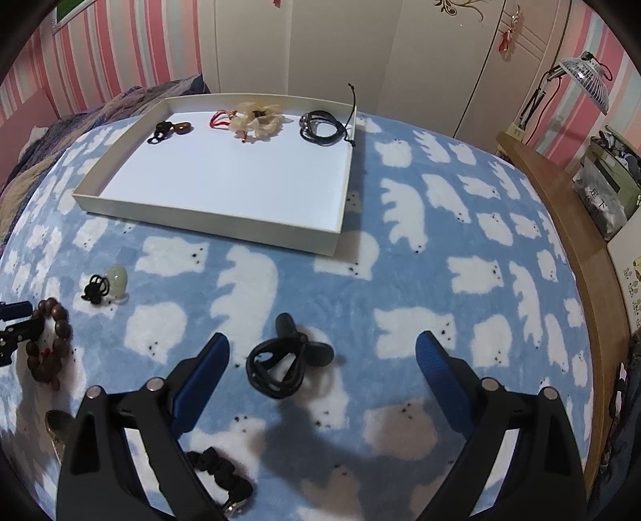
Q1. Guess how far the surface at (511, 339) is from the lens. Use centimeters. Roughly is fine. Leave out the unit.
A1. 19

Q2. Identify the one closer to the camera: the surface at (269, 416) or the surface at (411, 370).
A2. surface at (269, 416)

Q3. distance camera the surface at (150, 280)
Use centimeters. Roughly is fine. Leave out the unit.
A3. 19

Q4. I want to know how far the surface at (150, 280) is from the surface at (269, 416). Use centimeters. Roughly is fine. Leave out the unit.
A4. 16

Q5. Depth estimate for the surface at (117, 339), please. Use centimeters. Roughly is fine. Leave out the unit.
A5. 16

